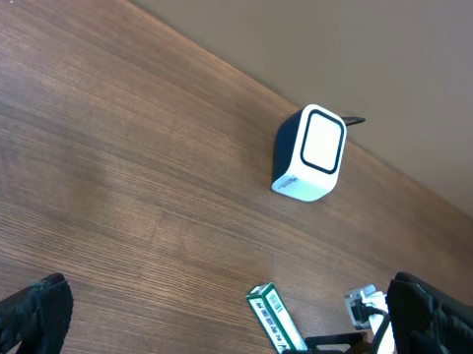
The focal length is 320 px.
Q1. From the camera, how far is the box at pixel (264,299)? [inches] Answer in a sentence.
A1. The box at pixel (264,299) has a depth from the camera of 15.1 inches.

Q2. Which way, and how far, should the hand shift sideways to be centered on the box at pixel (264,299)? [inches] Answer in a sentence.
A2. To line the gripper up with the box at pixel (264,299), it needs to move 1.6 inches right.

